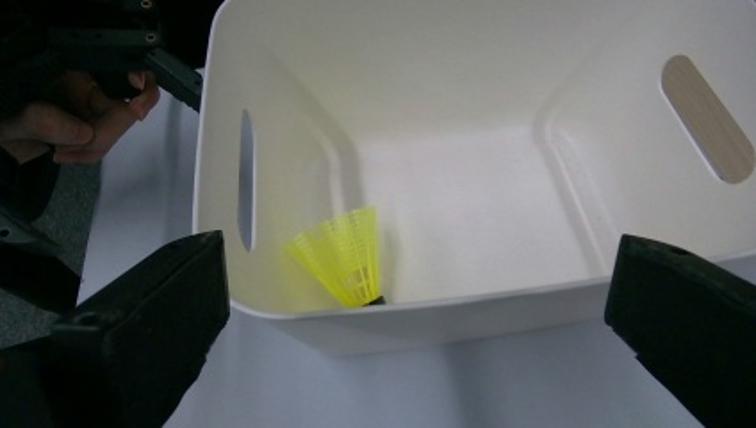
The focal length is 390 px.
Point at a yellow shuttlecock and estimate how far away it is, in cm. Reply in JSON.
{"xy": [334, 248], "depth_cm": 24.4}
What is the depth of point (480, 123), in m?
0.323
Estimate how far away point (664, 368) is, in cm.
7.6
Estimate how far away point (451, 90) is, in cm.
29.6
